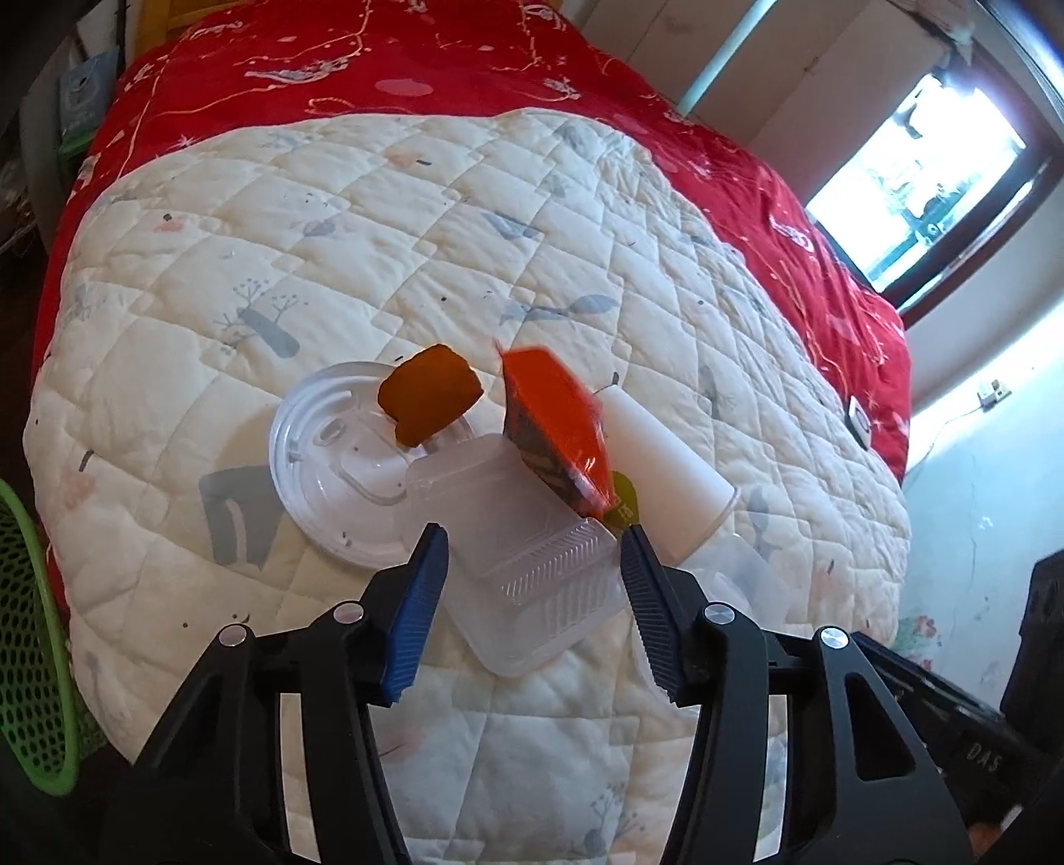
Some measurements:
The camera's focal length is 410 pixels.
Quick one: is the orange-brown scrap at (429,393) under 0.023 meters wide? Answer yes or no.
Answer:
no
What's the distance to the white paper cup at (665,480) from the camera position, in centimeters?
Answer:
The white paper cup at (665,480) sits about 16.9 centimeters away.
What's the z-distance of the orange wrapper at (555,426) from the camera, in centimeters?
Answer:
I'd say 11.5 centimeters.
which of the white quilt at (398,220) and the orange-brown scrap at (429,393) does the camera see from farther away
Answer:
The white quilt is further.
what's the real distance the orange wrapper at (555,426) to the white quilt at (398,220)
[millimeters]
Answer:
About 228 millimeters.
